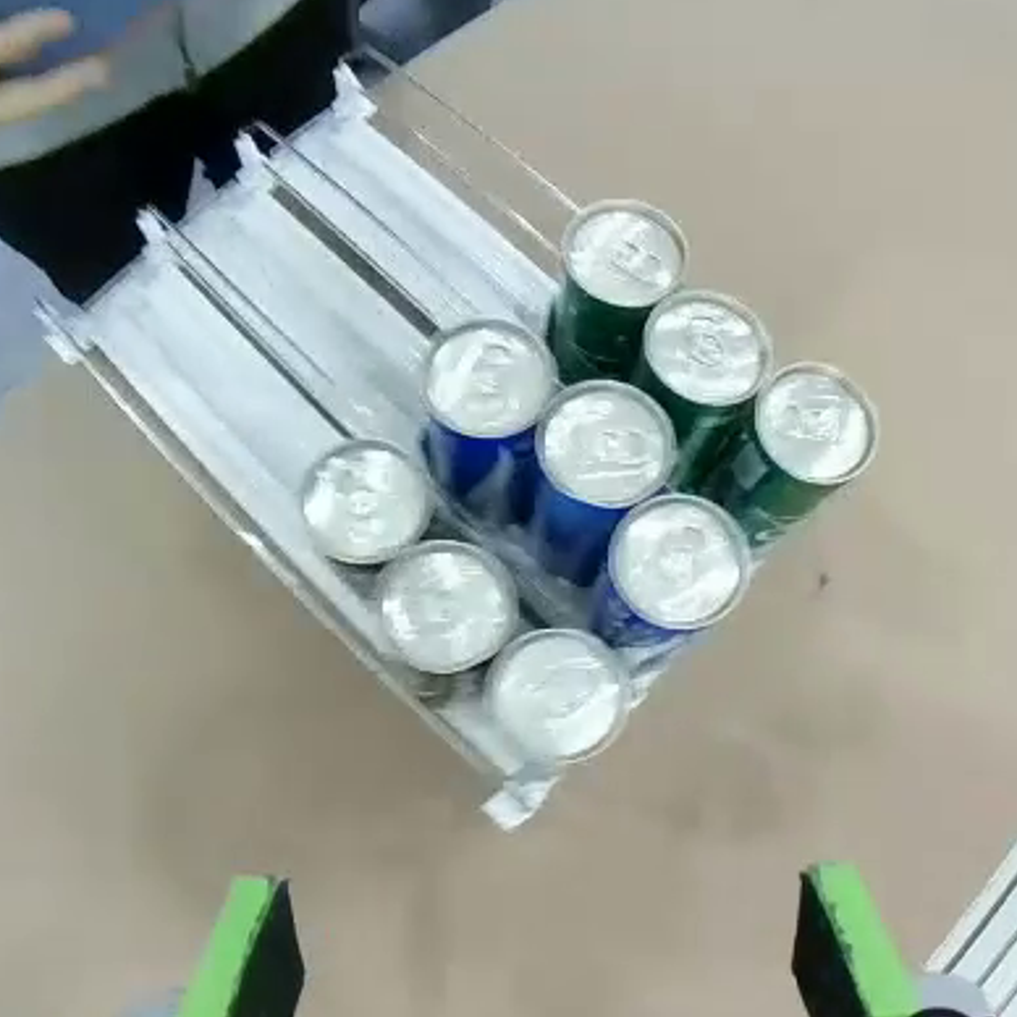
**Question:** Is the blue can at <488, 376> more than 2 cm wide, edge to edge? (yes/no)
**Answer:** yes

**Question:** Please report the distance between the lens and the blue can at <488, 376>. [cm]
**Answer:** 35.7 cm

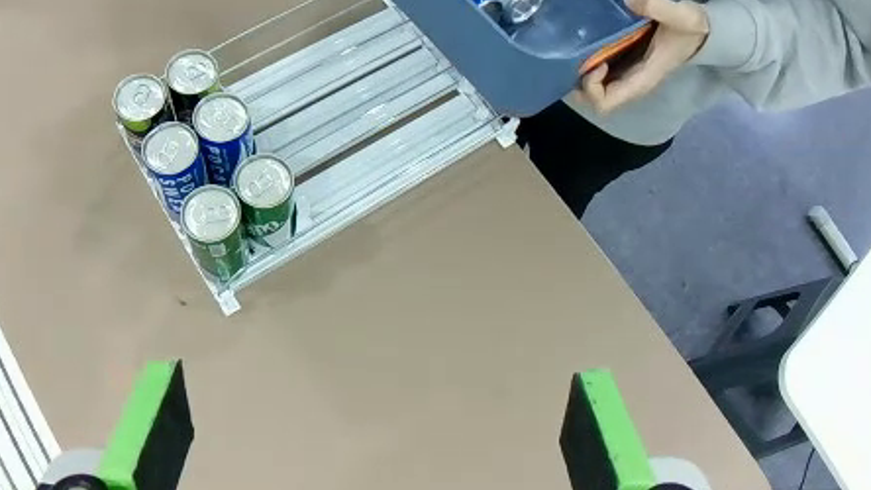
**Question:** Is the green can at <263, 187> more than 6 cm wide, edge to edge? (yes/no)
**Answer:** no

**Question:** Please report the distance between the lens and the blue bin. [cm]
**Answer:** 54.3 cm

